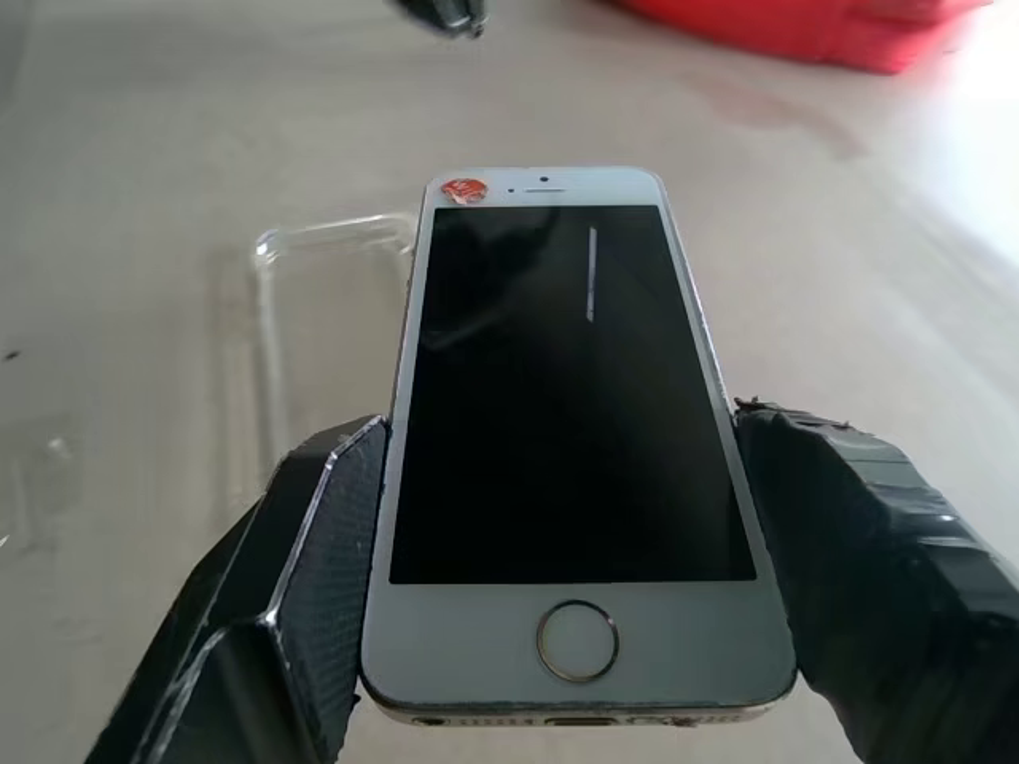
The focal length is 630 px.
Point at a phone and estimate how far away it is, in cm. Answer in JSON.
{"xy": [570, 565], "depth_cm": 8.3}
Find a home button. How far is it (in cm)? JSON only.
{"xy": [578, 635], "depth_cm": 7.8}
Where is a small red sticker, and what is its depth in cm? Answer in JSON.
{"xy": [465, 190], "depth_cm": 14.4}
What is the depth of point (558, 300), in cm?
11.9
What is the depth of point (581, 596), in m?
0.081
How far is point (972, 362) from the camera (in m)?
0.215
